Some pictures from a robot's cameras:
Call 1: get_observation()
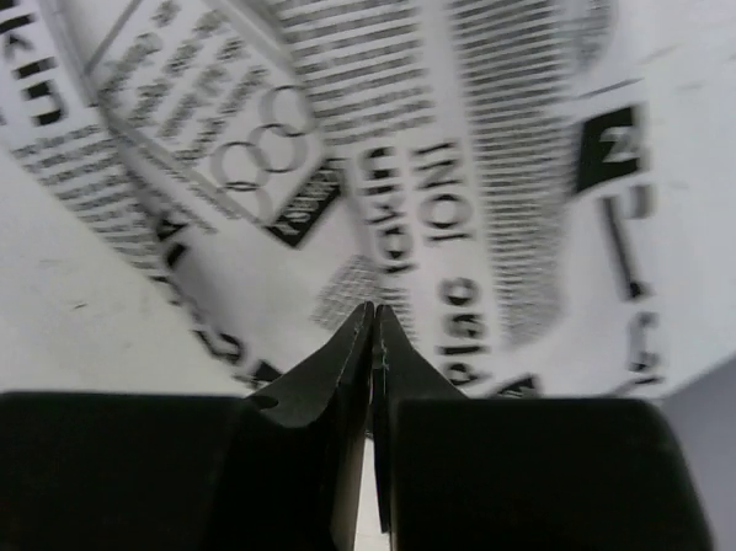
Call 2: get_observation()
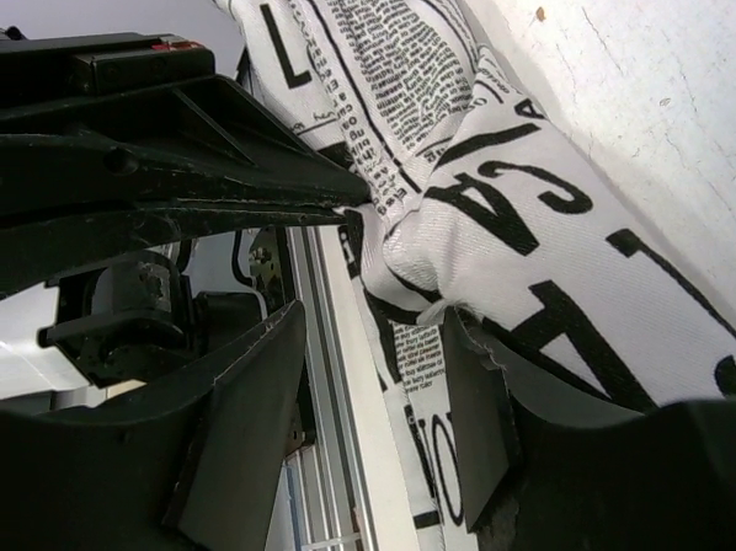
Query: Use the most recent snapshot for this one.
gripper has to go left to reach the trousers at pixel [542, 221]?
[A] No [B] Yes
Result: A
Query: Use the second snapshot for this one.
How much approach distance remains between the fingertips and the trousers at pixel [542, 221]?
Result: 0.6 inches.
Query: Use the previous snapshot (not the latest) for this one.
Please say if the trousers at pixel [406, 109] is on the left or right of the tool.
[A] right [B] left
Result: A
